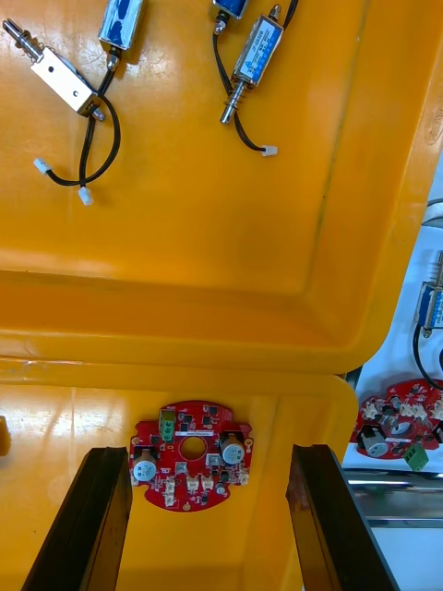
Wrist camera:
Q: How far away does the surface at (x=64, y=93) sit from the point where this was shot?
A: around 177 mm
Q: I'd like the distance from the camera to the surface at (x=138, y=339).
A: around 173 mm
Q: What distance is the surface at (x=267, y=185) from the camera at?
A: around 218 mm
